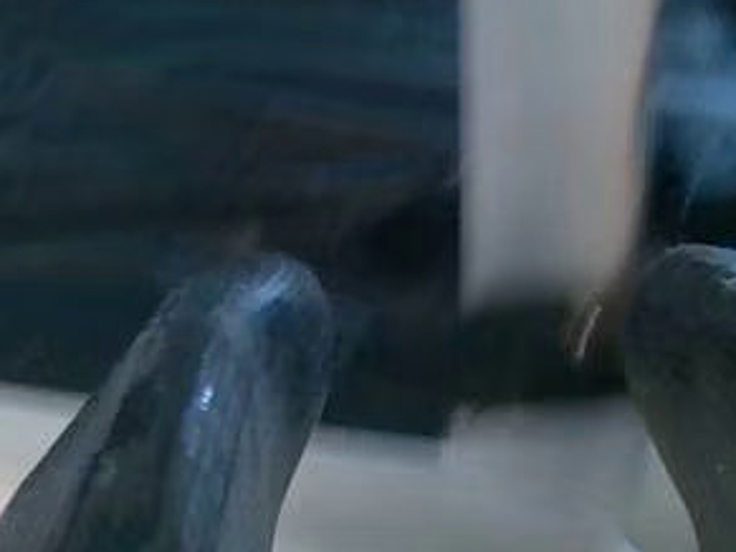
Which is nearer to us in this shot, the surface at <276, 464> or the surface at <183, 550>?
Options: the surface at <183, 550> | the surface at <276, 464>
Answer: the surface at <183, 550>
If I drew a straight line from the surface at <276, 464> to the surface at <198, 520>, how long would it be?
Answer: 21 mm
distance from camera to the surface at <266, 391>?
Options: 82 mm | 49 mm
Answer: 82 mm
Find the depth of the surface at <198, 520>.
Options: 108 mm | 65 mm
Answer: 65 mm
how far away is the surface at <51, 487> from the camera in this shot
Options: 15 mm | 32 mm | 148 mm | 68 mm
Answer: 68 mm
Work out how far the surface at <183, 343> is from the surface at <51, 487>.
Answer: 15 mm
